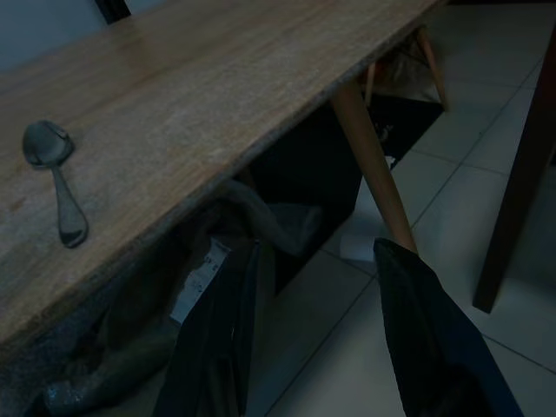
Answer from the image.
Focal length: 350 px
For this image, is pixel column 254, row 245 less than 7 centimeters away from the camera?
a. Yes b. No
b
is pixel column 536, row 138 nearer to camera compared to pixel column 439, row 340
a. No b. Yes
a
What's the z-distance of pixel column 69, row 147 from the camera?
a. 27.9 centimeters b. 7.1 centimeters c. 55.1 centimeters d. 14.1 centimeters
a
